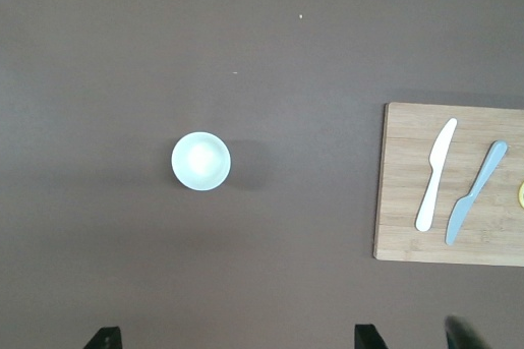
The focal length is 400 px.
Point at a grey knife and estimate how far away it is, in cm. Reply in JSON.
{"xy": [475, 191], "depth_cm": 59.1}
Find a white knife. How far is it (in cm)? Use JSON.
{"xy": [434, 189], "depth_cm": 58.8}
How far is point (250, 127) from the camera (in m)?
0.59
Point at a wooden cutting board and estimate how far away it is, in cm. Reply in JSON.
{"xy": [480, 237], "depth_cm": 60.0}
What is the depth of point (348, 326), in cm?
62.0
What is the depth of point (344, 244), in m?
0.61
